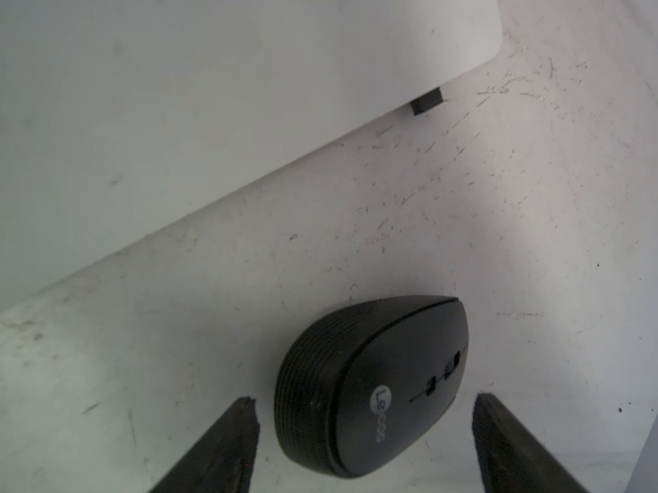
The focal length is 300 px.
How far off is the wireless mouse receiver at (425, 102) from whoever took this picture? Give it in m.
Its depth is about 0.123 meters.
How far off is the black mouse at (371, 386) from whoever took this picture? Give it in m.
Its depth is about 0.105 meters.
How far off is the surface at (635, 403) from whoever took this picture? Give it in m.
Its depth is about 0.305 meters.
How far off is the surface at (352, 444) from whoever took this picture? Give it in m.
Its depth is about 0.104 meters.
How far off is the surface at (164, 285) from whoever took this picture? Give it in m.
Its depth is about 0.103 meters.
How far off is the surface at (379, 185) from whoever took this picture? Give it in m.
Its depth is about 0.129 meters.
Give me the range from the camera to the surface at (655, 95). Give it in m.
Close to 0.228 meters.
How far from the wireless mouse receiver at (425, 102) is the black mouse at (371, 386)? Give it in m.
approx 0.107 meters
